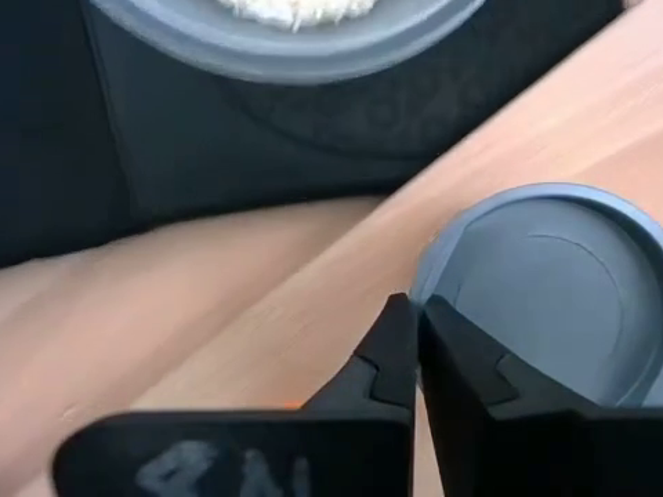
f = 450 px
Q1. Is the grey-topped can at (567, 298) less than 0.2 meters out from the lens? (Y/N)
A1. Y

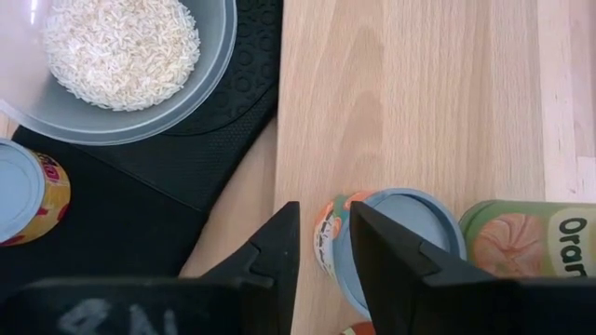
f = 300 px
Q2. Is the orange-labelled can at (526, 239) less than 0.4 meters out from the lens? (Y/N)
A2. Y

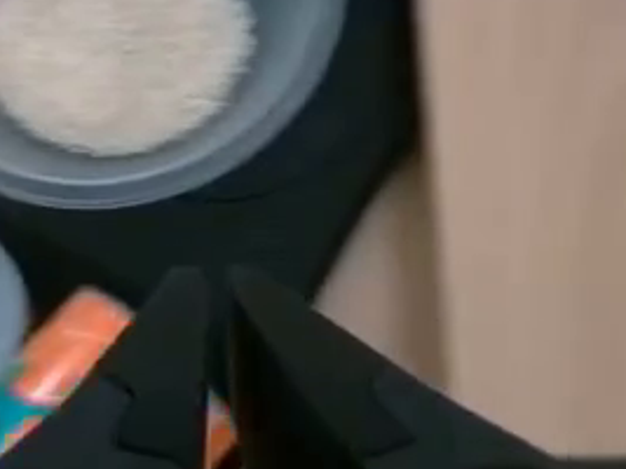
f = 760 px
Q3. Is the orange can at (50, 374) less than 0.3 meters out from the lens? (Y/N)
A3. Y

